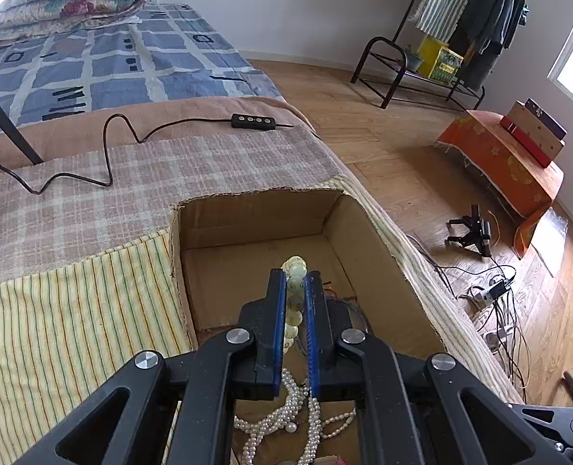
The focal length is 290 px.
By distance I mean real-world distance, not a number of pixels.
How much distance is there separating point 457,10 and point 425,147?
3.481 ft

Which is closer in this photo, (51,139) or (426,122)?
(51,139)

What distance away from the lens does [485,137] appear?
116.5cm

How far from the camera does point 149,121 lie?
0.365m

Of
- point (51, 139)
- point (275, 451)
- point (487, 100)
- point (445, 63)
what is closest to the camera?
point (275, 451)

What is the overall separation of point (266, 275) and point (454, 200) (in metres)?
1.170

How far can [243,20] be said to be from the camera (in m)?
1.250

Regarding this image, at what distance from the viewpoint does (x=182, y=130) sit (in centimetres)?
37.4

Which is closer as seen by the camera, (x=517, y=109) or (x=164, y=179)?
(x=164, y=179)

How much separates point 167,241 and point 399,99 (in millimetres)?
1835

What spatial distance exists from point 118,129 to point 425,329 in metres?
0.424

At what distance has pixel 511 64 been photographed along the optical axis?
5.735 ft

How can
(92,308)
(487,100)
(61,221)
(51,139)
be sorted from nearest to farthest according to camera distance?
(92,308) < (61,221) < (51,139) < (487,100)

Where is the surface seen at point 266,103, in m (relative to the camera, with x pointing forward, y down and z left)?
(0.493, -0.230, 0.037)

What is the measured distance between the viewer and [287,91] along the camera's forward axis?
130.9 centimetres

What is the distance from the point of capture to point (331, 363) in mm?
75

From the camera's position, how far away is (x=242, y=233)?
27.0 cm

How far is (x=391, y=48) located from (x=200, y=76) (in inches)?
64.61

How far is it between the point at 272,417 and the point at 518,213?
1.513 m

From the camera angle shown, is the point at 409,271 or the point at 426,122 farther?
the point at 426,122

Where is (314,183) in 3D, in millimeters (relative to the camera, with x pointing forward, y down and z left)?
(380, -64, -36)

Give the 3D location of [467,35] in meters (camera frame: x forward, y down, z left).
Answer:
(1.416, -1.344, -1.276)

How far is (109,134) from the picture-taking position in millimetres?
324
